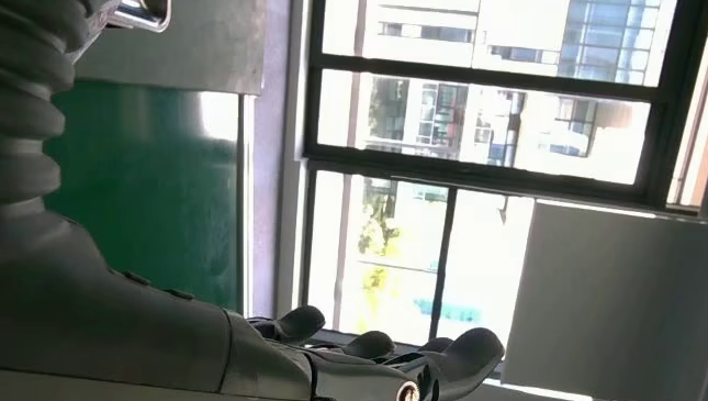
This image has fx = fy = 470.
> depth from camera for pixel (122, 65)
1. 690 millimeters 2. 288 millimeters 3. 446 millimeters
3.
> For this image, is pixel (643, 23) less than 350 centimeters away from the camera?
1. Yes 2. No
1.
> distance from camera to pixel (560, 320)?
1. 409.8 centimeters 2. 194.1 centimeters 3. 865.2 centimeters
2.
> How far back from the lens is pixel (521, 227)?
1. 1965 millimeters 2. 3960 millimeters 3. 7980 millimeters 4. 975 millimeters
1.
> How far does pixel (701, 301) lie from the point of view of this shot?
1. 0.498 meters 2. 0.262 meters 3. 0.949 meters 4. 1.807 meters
4.
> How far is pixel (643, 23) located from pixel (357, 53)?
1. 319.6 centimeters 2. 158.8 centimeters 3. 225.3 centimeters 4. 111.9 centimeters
4.
